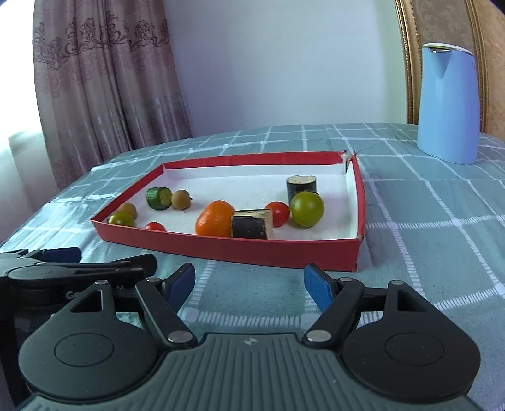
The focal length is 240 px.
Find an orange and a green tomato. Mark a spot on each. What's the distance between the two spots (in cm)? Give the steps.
Orange: at (214, 220), depth ≈ 22.0 cm
Green tomato: at (307, 206), depth ≈ 22.6 cm
Offset in the image plane ≈ 9.0 cm
Depth offset = 22.6 - 22.0 = 0.6 cm
Straight-line distance = √(offset in the image plane² + depth offset²) = √(9.0² + 0.6²) = 9.0 cm
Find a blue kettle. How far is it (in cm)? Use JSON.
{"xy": [444, 142], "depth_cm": 32.1}
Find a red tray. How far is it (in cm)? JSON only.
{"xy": [239, 180], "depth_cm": 35.7}
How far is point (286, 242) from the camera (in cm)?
17.5
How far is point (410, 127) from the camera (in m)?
0.535
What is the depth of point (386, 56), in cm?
73.3
